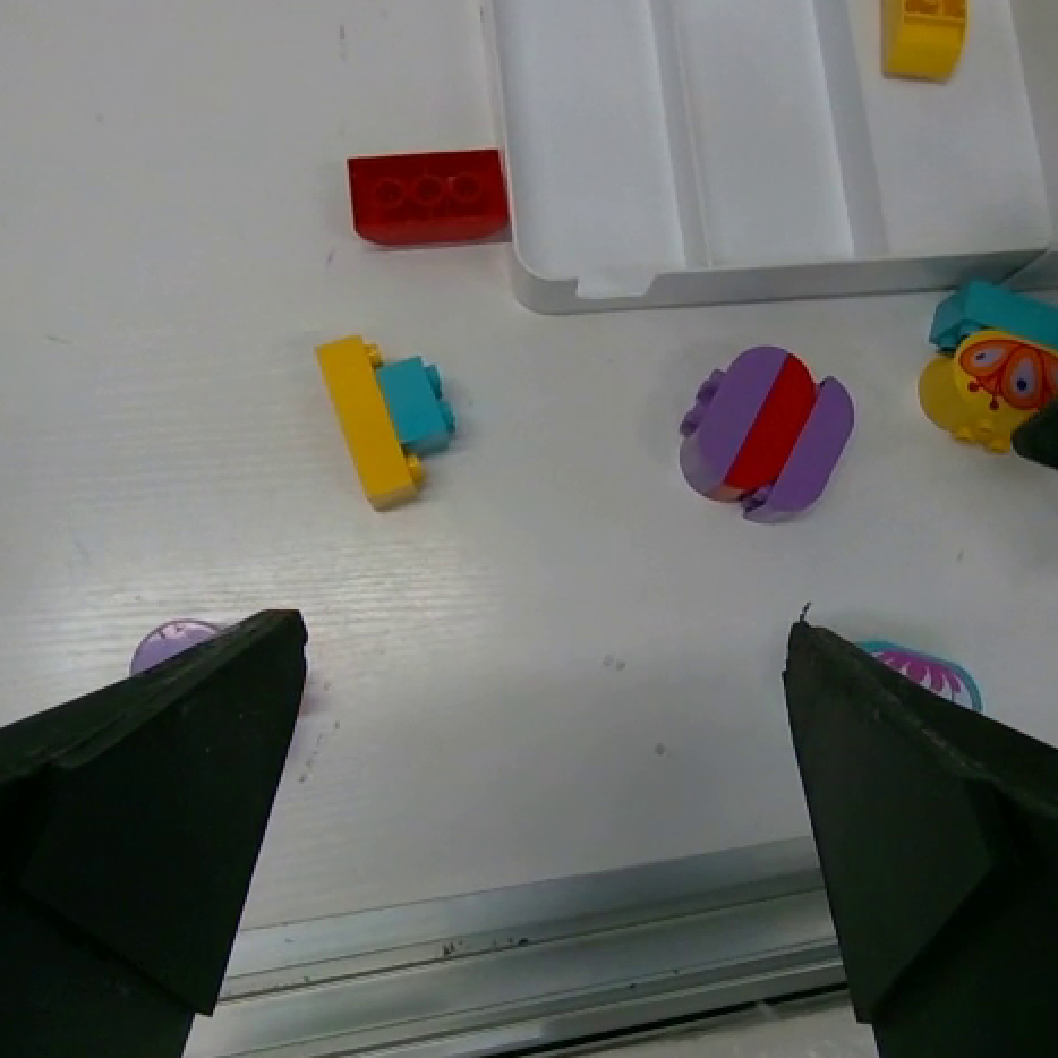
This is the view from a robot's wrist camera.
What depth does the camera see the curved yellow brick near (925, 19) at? Approx. 403 mm
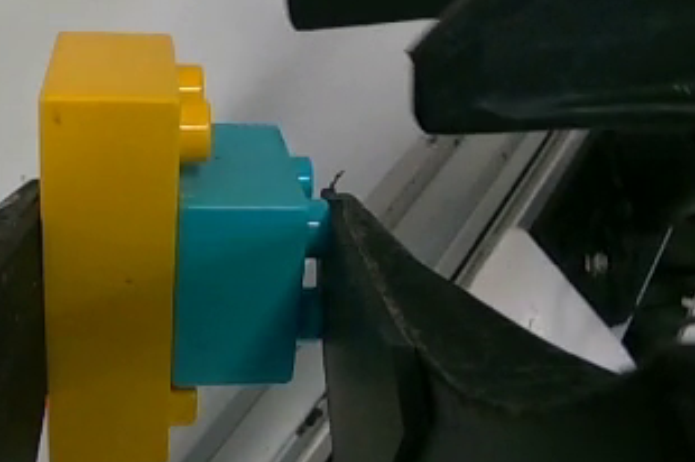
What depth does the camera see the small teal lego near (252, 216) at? Approx. 126 mm
